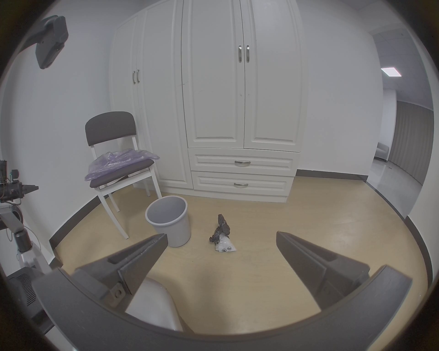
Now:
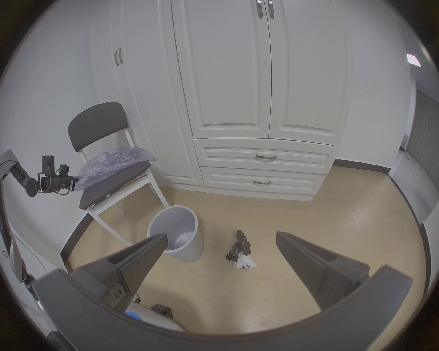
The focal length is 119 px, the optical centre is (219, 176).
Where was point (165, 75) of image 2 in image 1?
[172, 98]
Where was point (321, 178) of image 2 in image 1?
[290, 180]
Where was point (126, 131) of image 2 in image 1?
[133, 137]
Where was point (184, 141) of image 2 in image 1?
[180, 149]
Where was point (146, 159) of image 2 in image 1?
[150, 158]
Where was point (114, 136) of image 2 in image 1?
[120, 142]
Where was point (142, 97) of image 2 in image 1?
[151, 112]
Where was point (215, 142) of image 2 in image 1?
[204, 151]
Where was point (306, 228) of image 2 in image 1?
[281, 222]
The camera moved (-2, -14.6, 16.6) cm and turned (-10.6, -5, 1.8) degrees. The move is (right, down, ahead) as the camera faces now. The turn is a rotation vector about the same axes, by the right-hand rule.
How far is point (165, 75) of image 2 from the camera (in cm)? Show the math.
In image 1: (172, 98)
Lens distortion: too large to triangulate
Depth by eye ≈ 43.8 cm
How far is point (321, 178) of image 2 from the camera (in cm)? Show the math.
In image 1: (290, 180)
Lens distortion: too large to triangulate
Depth by eye ≈ 58.4 cm
